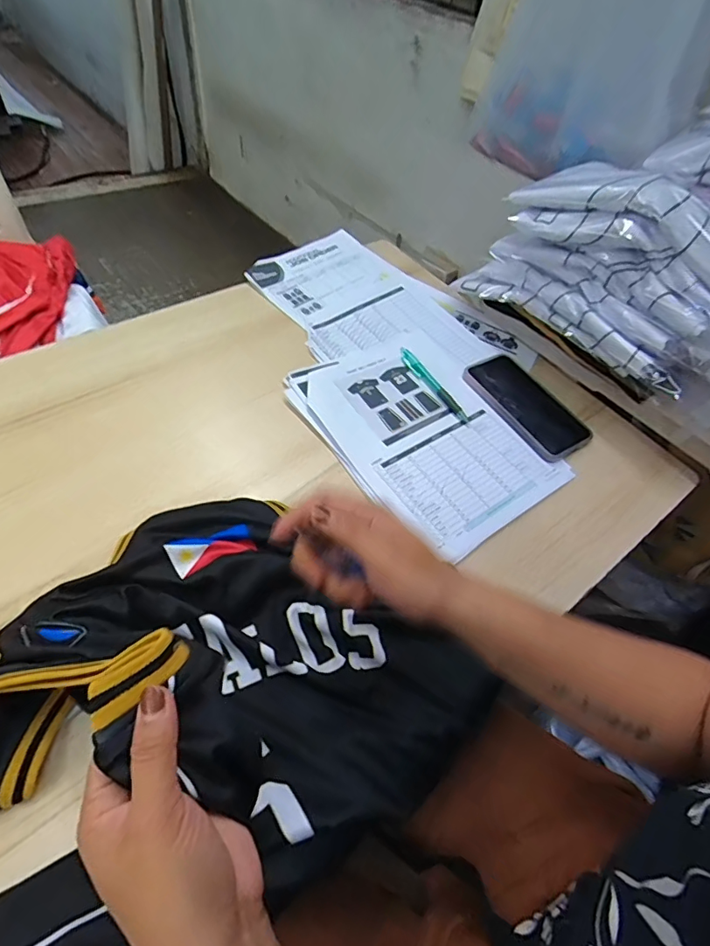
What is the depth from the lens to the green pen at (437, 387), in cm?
61.5
